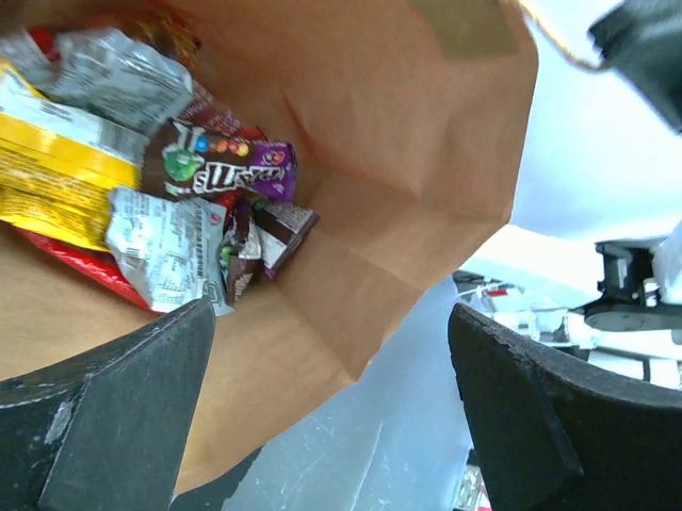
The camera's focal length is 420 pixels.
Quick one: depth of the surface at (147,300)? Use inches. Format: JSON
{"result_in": 10.1}
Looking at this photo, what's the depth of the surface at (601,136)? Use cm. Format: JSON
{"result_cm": 58.3}
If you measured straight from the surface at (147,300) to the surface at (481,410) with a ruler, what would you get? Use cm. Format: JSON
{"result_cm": 21.2}
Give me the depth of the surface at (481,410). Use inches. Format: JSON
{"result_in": 4.5}
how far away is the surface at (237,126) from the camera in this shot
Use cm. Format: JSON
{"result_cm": 28.8}
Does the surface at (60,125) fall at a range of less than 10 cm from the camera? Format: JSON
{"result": false}
